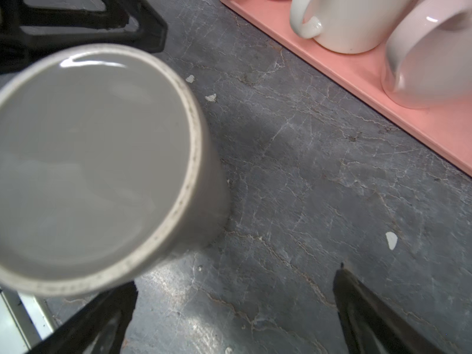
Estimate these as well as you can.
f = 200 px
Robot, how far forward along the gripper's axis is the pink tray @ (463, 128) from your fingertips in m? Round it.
0.11 m

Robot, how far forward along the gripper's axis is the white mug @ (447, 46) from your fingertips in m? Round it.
0.08 m

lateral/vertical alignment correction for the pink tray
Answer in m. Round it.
right 0.20 m / up 0.04 m

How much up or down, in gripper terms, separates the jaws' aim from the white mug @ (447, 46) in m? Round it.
up 0.10 m

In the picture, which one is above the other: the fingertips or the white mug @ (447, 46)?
the white mug @ (447, 46)

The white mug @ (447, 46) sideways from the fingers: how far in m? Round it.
right 0.13 m

